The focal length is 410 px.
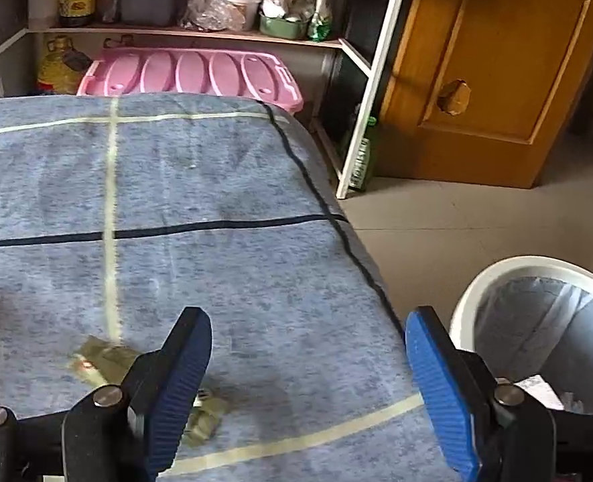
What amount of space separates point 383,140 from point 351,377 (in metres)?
1.137

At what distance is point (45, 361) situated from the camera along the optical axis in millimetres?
179

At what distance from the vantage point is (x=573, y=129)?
2289mm

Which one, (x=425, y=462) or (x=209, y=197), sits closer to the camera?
(x=425, y=462)

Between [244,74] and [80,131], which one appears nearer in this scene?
[80,131]

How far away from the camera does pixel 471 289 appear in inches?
10.80

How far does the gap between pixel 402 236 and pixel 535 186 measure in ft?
2.841

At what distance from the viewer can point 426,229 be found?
1.188m

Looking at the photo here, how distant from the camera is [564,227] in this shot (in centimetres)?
137.3

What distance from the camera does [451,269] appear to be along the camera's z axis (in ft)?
3.532

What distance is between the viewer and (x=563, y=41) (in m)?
1.069

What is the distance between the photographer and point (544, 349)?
13.72 inches

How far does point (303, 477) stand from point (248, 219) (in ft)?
0.582

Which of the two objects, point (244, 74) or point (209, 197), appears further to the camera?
point (244, 74)

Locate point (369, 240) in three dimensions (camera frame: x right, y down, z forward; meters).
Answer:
(0.198, -0.001, 1.108)

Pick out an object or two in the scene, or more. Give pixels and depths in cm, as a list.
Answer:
- green wrapper (102,358): 17.2 cm

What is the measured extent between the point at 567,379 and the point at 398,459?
28.6 cm

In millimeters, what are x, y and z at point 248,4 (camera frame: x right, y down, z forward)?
(-142, -670, 1031)
